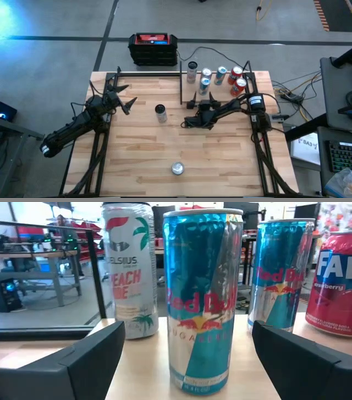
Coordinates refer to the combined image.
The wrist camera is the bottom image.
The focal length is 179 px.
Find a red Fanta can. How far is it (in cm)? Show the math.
Position in the image: (330, 284)
Opposite edges: (328, 237), (328, 332)
Size in pixels = 332 - 237 = 95 px
Real size ≈ 11.4 cm
Distance from the camera = focal length · real size / size in pixels = 179 · 11.4 / 95 = 21.5 cm
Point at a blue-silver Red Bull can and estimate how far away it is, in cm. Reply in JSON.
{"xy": [200, 298], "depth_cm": 11.2}
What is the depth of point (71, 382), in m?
0.059
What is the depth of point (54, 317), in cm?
229.9
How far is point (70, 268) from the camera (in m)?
3.416
